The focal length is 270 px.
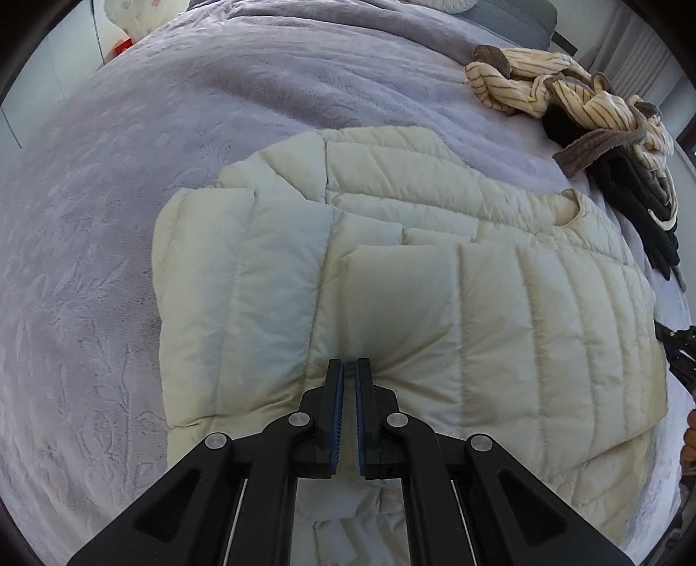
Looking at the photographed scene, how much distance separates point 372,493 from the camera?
3.72 inches

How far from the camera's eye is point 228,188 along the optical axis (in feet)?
0.418

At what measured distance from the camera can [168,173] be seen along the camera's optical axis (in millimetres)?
156

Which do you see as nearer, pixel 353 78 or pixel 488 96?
pixel 353 78

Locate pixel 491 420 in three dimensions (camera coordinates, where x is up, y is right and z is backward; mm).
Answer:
(-60, 67, -107)

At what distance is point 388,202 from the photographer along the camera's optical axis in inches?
5.82

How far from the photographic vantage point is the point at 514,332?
120 millimetres

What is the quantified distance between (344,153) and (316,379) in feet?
0.437

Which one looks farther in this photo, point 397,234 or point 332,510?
point 397,234

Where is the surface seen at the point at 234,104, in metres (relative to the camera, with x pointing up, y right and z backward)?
(0.195, -0.119, -0.202)

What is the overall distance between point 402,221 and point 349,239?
34 mm

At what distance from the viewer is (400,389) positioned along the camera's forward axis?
0.370 ft

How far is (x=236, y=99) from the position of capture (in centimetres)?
20.7

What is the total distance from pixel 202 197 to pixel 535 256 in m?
0.202

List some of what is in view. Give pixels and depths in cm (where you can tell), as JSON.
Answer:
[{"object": "lilac bedspread", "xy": [131, 153]}, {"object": "cream puffer jacket", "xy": [435, 283], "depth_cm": 12.5}]

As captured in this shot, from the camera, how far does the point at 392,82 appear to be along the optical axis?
26.2 cm

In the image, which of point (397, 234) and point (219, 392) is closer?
point (219, 392)

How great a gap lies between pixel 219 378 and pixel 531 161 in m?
0.367
